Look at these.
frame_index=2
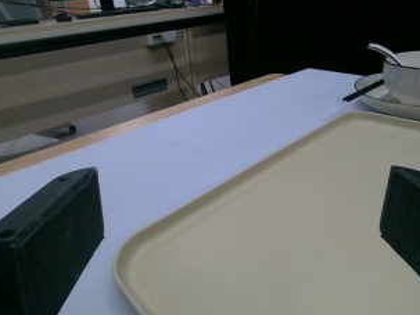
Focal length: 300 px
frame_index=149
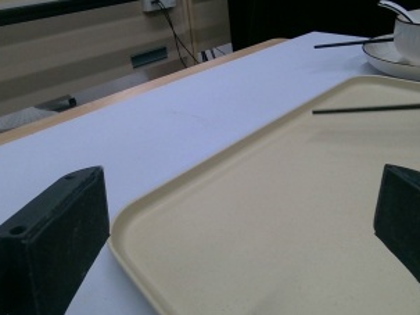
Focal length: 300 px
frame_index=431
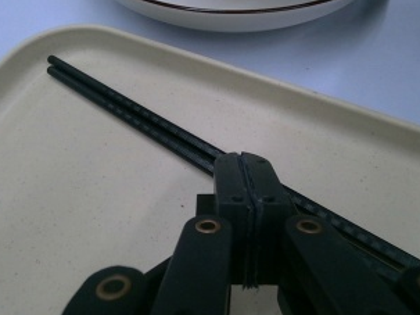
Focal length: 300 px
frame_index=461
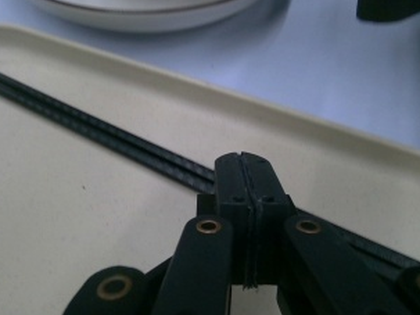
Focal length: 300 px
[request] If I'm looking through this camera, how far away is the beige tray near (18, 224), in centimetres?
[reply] 10.8
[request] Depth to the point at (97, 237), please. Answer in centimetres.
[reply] 10.8
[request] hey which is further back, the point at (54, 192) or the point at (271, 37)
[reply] point at (271, 37)
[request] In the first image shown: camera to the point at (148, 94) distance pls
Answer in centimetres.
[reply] 150.3
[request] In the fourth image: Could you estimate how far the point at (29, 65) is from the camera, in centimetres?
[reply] 14.5
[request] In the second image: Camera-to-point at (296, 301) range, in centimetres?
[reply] 15.8
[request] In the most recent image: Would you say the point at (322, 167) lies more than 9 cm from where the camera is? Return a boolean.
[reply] True
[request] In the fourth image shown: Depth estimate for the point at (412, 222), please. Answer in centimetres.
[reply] 11.9
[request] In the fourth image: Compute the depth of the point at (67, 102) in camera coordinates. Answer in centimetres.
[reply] 13.6
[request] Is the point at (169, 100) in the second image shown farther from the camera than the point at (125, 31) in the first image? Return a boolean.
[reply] False
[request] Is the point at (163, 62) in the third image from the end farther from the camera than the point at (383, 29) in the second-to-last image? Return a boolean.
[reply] True
